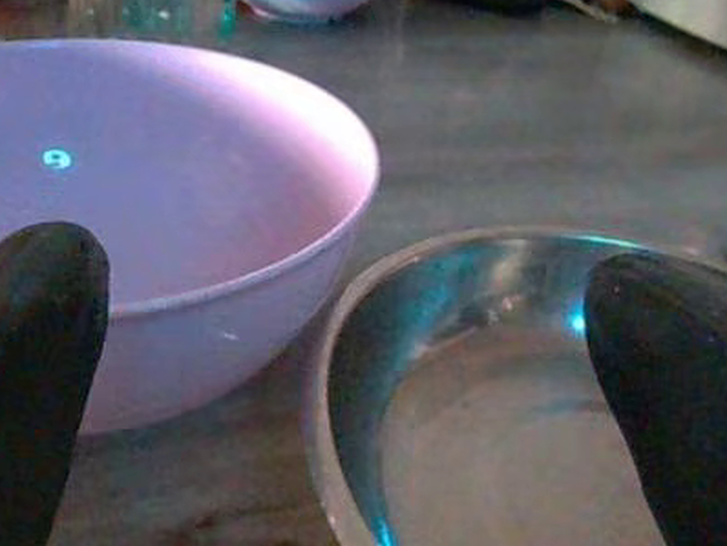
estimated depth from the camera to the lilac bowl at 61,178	21.4 centimeters
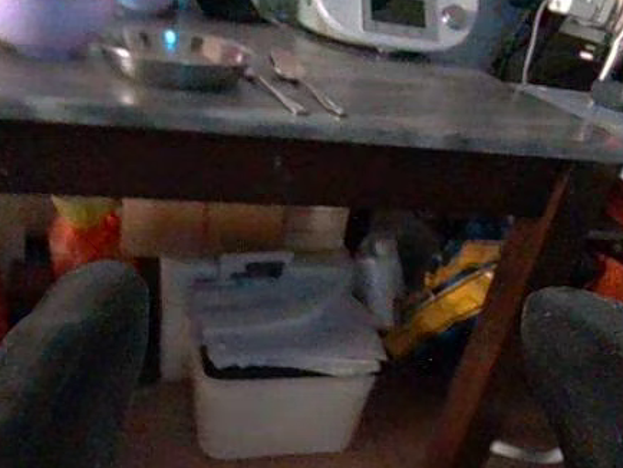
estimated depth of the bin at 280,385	100.6 centimeters
